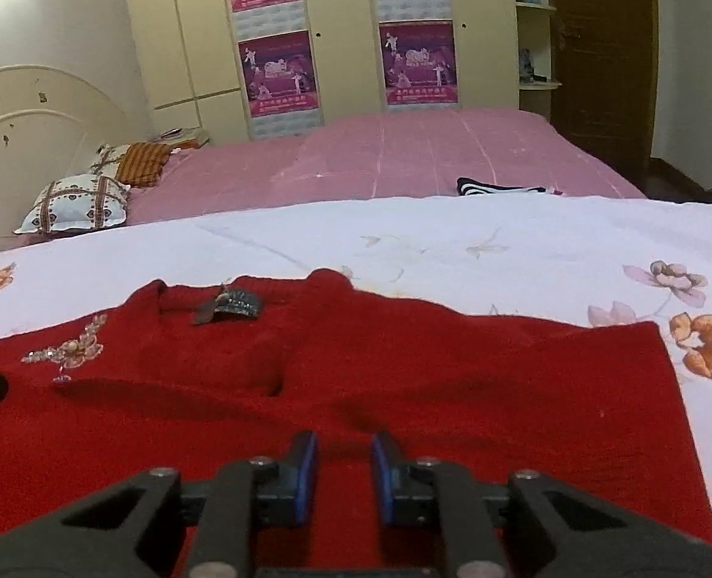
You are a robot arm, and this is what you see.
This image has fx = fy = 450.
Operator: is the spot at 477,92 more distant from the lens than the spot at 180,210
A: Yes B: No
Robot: A
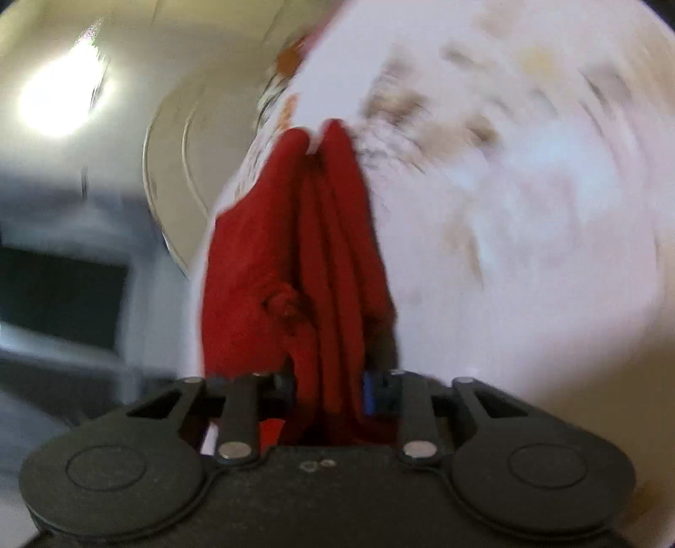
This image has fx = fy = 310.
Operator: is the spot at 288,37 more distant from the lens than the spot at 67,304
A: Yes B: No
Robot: A
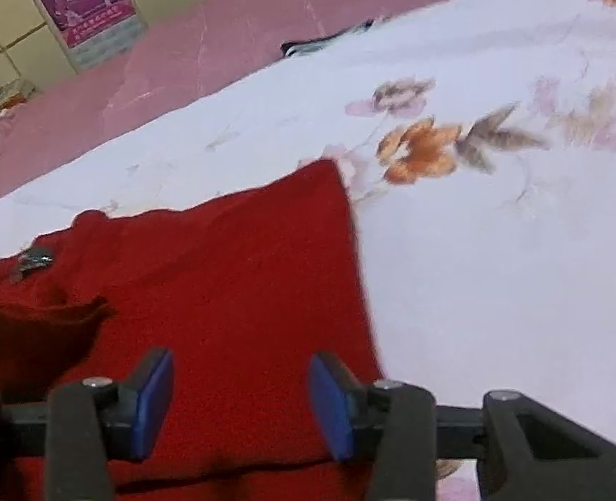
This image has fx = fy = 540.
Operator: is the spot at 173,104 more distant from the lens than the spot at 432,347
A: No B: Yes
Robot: B
